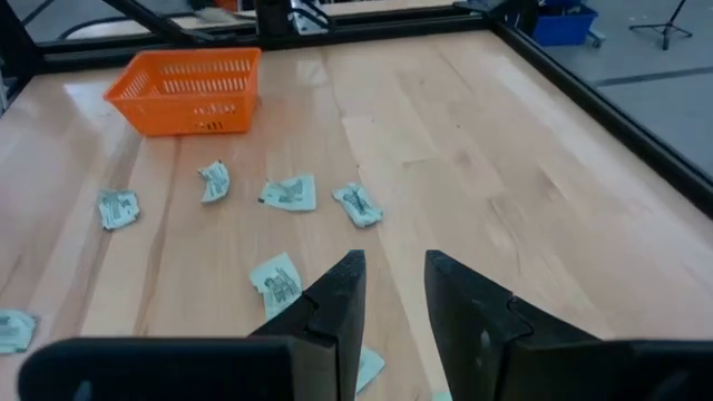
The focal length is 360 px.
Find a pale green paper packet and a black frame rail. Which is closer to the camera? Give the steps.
Pale green paper packet: at (291, 194), depth ≈ 34.5 cm
Black frame rail: at (62, 56), depth ≈ 52.7 cm
Compare the depths: 34.5 < 52.7
Closer to the camera: pale green paper packet
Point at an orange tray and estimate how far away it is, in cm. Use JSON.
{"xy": [198, 76], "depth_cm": 46.3}
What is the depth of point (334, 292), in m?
0.076
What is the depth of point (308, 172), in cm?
37.6
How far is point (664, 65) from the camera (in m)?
2.350
